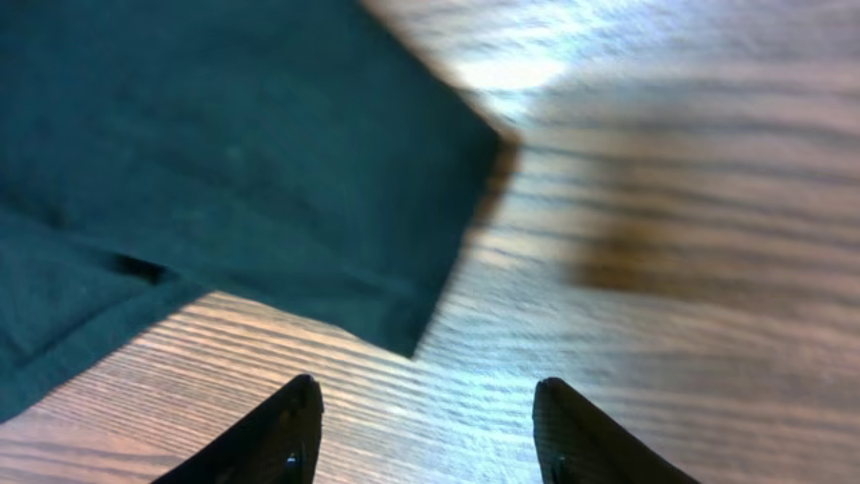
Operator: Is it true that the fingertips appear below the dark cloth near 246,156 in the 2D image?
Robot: yes
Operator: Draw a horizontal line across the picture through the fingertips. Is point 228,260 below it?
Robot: no
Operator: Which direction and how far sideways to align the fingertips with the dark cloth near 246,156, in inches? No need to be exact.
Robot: 2 in left
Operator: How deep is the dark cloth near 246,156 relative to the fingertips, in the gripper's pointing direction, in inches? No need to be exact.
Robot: 3 in
